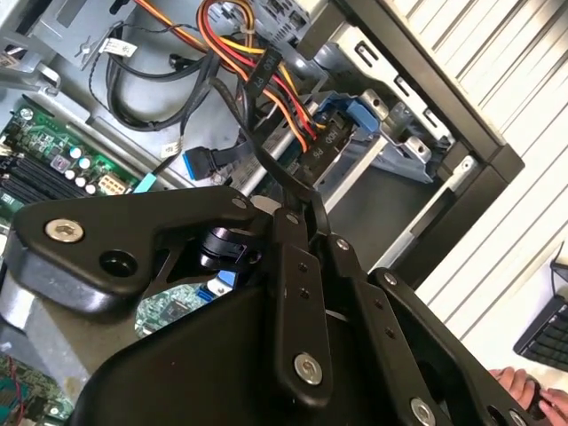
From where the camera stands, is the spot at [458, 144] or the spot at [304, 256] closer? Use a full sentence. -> Between the spot at [458, 144] and the spot at [304, 256], the one more in the foreground is the spot at [304, 256].
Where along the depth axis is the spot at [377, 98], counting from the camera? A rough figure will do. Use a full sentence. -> The estimated depth of the spot at [377, 98] from the camera is 175 mm.
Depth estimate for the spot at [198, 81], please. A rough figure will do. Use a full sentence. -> In this image, the depth of the spot at [198, 81] is roughly 255 mm.
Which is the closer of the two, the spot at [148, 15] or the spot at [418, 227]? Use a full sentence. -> Checking the spot at [148, 15] against the spot at [418, 227], the one with less depth is the spot at [418, 227].
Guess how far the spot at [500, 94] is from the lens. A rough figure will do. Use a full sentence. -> The spot at [500, 94] has a depth from the camera of 365 mm.
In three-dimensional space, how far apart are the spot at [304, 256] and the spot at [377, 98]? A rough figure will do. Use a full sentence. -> The real-world distance between the spot at [304, 256] and the spot at [377, 98] is approximately 111 mm.
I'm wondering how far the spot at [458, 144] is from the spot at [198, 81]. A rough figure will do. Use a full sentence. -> The straight-line distance between the spot at [198, 81] and the spot at [458, 144] is 180 mm.
